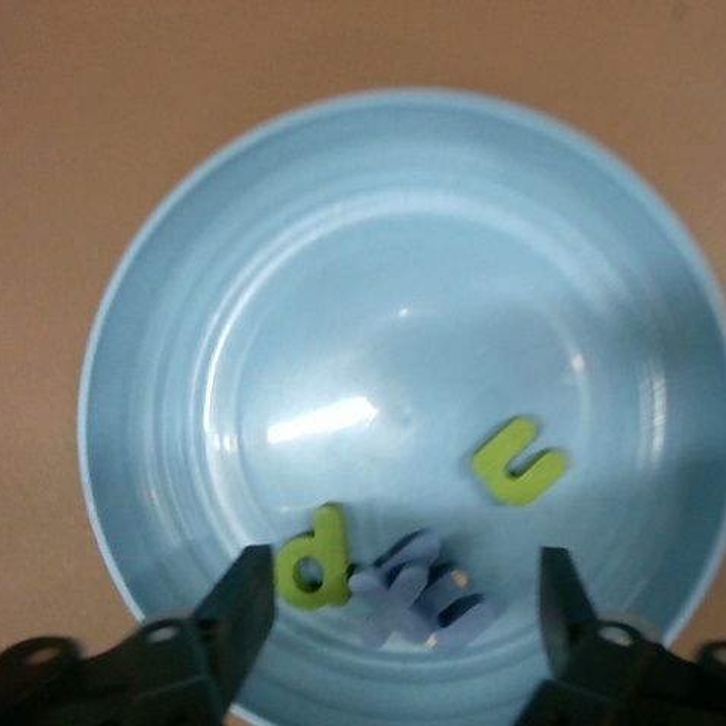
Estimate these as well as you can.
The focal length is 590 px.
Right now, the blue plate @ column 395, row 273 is 10.1 cm from the gripper tips.
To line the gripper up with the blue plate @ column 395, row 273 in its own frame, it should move 0.5 cm to the left and 9.1 cm up.
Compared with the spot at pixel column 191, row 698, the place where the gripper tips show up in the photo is higher.
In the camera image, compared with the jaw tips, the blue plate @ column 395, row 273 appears higher.
